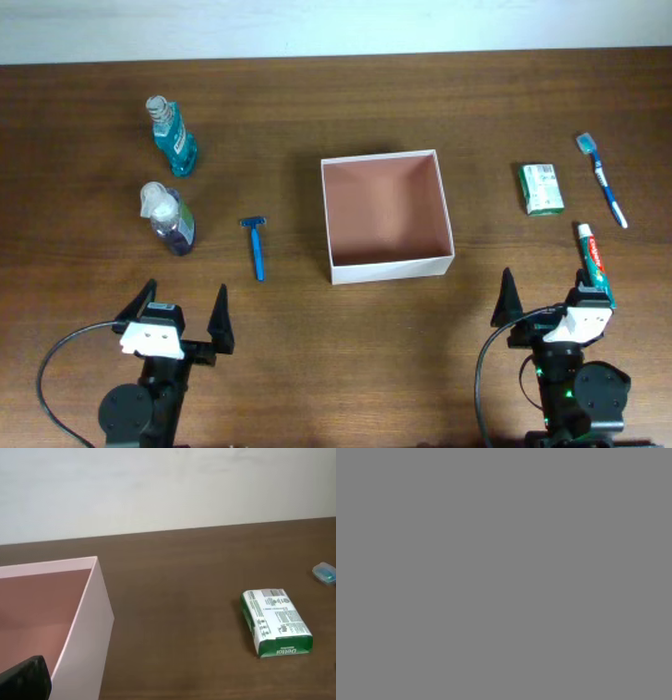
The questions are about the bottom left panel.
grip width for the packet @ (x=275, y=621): 5.7cm
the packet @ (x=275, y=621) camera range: 31.9cm
